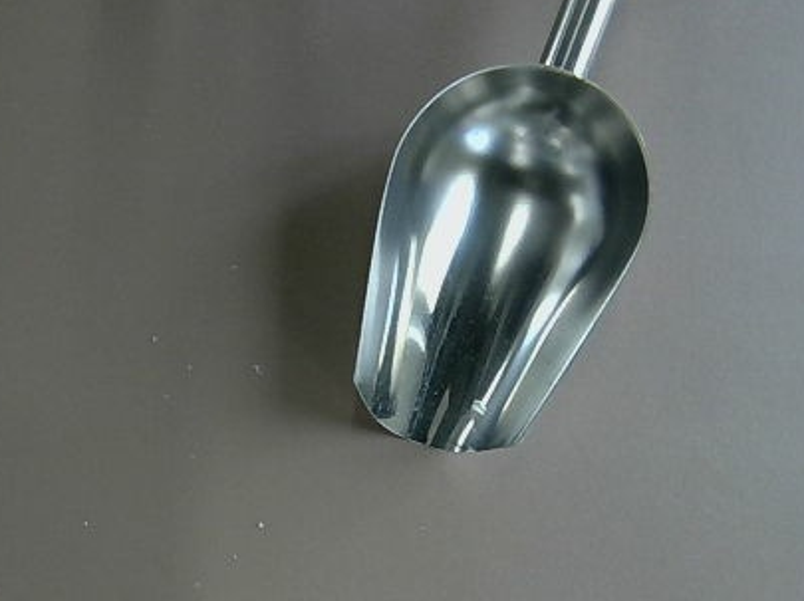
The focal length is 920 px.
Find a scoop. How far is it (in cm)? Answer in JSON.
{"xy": [511, 217], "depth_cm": 36.6}
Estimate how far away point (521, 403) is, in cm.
35.9
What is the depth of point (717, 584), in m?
0.378
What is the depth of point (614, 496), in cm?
37.9
